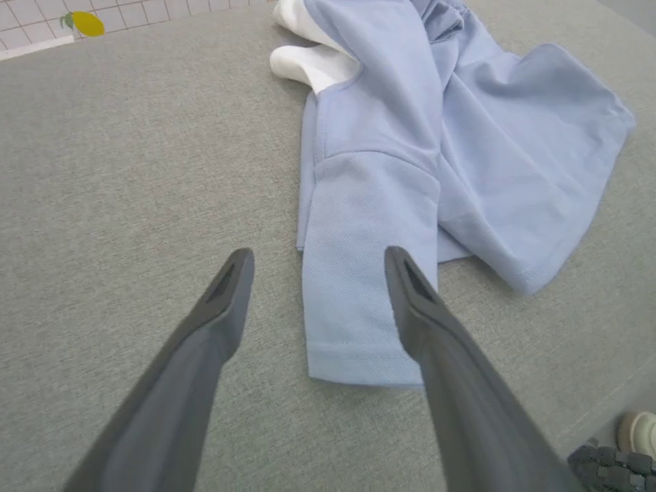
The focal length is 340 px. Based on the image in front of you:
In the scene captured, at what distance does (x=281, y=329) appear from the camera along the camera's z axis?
181 mm

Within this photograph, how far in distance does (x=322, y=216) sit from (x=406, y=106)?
88 mm

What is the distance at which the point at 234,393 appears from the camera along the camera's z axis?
0.17 m

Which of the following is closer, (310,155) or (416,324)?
(416,324)

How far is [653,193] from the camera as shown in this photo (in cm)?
26.9

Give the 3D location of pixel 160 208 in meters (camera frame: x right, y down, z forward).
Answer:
(-0.105, -0.023, 0.202)

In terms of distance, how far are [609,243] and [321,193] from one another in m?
0.21

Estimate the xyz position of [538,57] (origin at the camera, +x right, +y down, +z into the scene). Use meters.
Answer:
(0.176, -0.158, 0.278)

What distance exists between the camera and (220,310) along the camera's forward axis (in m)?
0.08

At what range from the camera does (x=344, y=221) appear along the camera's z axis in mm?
179

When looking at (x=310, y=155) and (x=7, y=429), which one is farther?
(x=310, y=155)

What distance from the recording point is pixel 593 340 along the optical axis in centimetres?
21.1

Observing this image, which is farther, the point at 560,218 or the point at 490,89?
the point at 490,89

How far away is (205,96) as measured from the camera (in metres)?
0.26

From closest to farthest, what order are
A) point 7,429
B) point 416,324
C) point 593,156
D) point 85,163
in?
point 416,324, point 7,429, point 85,163, point 593,156

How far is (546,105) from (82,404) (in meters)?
0.39

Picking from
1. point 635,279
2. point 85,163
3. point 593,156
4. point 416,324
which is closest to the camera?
point 416,324

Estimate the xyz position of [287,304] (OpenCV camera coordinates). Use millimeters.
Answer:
(-23, 33, 187)

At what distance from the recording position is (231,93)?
261 millimetres

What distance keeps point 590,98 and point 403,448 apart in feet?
1.02

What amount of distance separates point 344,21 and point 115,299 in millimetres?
243

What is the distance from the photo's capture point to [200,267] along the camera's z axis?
188 millimetres
